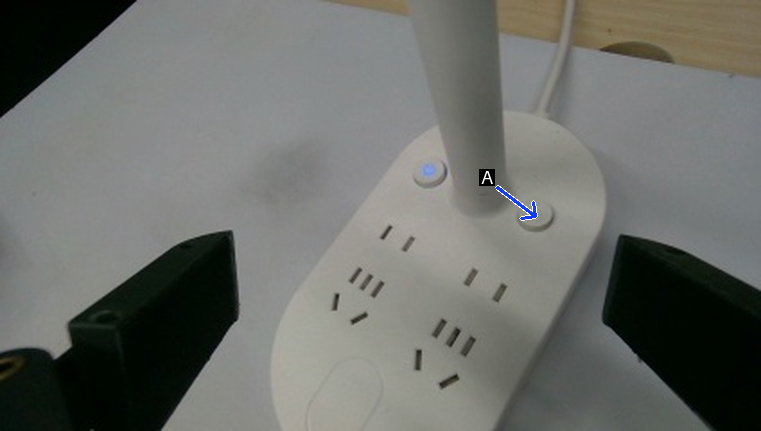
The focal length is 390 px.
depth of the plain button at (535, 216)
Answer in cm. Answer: 15.7 cm.
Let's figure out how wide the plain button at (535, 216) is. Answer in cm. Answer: 1.4 cm.
